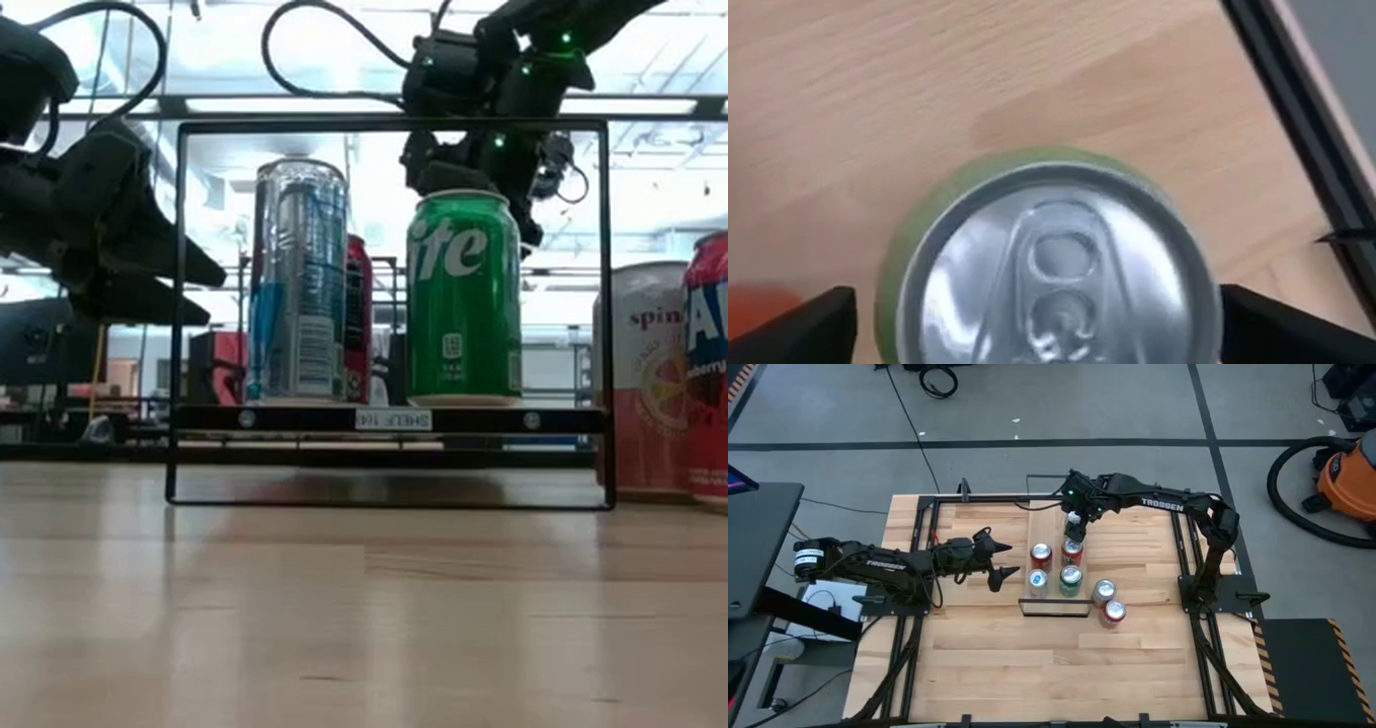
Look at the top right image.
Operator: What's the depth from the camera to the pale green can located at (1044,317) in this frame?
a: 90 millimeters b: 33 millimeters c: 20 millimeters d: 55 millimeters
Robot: a
